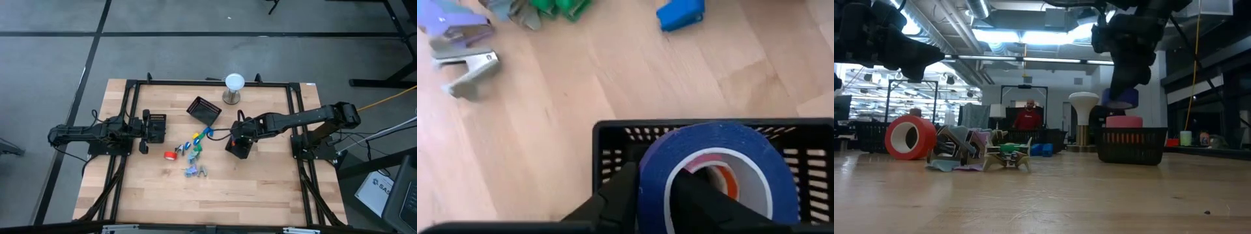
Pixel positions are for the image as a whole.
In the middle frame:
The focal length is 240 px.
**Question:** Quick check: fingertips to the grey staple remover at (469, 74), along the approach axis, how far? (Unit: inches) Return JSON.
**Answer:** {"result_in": 4.8}

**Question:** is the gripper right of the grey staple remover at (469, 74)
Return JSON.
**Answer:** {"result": true}

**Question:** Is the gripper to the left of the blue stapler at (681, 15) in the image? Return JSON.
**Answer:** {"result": true}

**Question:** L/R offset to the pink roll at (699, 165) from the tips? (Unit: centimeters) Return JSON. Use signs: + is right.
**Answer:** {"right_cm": 1.6}

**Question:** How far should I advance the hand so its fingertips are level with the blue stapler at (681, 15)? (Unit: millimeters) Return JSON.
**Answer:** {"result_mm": 122}

